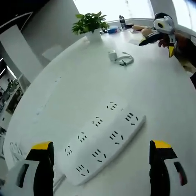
| deeper of the power strip at x=102, y=141 and the spot at x=86, y=110 | The spot at x=86, y=110 |
| proximity winner the spot at x=41, y=114 vs the spot at x=168, y=116 | The spot at x=168, y=116 |
| the spot at x=136, y=41 depth | 449 mm |
| depth at the spot at x=100, y=124 | 162 mm |
| the spot at x=88, y=129 or the spot at x=92, y=51 farther away | The spot at x=92, y=51 |
| est. distance the spot at x=86, y=110 to the power strip at x=102, y=141 | 109 mm |
